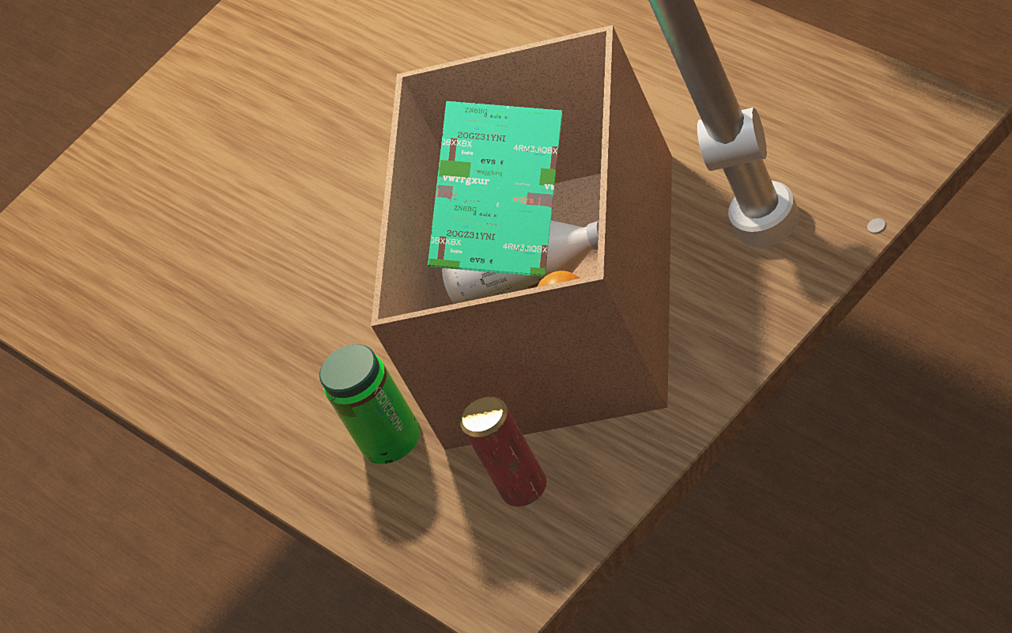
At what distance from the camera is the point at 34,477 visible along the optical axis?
183.70 inches

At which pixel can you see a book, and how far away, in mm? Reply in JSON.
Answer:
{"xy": [495, 188], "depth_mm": 3309}

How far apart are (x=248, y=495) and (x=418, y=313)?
365 millimetres

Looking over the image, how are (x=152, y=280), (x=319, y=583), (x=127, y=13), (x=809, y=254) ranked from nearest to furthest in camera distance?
(x=809, y=254) < (x=152, y=280) < (x=319, y=583) < (x=127, y=13)

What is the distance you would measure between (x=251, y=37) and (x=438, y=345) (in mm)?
864

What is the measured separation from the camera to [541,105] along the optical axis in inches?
135.91

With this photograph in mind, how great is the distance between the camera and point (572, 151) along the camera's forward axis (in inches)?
138.06

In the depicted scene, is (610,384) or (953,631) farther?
(953,631)

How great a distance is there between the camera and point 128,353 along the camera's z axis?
142.59 inches

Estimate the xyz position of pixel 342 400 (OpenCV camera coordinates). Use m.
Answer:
(-0.178, 0.092, 3.275)

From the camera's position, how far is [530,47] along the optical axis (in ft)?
11.101

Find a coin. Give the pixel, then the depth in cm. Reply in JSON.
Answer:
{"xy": [876, 225], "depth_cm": 332.8}

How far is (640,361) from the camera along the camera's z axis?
3.209 m

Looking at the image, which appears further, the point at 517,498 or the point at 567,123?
the point at 567,123

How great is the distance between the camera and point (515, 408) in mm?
3280

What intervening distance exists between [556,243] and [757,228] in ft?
0.749

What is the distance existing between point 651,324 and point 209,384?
1.899ft

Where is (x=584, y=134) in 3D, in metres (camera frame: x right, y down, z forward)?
(0.091, -0.211, 3.484)

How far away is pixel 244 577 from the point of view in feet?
14.366
